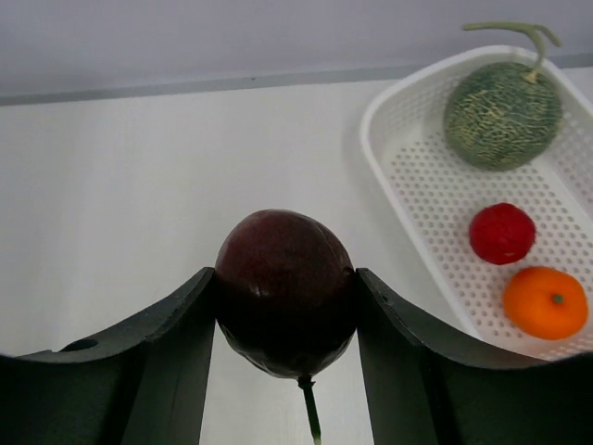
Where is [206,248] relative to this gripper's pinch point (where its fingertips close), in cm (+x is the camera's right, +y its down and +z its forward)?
(-11.8, 1.1, 34.0)

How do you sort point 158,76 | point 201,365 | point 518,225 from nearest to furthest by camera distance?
point 201,365
point 518,225
point 158,76

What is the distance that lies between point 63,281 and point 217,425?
0.962 feet

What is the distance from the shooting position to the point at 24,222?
54.3cm

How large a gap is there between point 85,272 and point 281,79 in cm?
40.4

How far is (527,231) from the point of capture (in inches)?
14.89

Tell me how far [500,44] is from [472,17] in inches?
2.87

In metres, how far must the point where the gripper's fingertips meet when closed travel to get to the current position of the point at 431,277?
0.25

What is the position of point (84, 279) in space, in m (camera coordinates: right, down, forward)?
(-0.294, 0.075, 0.500)

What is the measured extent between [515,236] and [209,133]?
426 millimetres

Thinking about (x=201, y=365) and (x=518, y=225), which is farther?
(x=518, y=225)

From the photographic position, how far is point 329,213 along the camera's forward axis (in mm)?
480

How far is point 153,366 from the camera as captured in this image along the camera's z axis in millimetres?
74

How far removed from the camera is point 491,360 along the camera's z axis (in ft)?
0.20

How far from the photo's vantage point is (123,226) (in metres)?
0.52

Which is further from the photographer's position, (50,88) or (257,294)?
(50,88)

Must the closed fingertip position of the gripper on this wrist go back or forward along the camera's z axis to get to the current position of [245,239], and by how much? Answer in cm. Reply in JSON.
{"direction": "back", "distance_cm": 2.1}

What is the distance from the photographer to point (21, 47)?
53.8 centimetres

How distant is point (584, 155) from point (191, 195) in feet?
1.61

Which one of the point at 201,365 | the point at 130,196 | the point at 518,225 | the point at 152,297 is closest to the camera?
the point at 201,365

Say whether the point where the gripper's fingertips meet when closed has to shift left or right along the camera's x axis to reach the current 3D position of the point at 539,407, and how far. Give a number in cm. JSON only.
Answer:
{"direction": "right", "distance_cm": 3.3}

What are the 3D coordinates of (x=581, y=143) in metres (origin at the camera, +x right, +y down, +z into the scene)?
(0.323, -0.093, 0.406)

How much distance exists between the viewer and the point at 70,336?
477mm

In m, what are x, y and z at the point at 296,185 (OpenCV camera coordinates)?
(0.001, -0.054, 0.498)

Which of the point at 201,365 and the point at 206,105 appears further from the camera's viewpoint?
the point at 206,105

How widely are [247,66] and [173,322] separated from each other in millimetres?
544

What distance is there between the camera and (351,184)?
1.600 feet
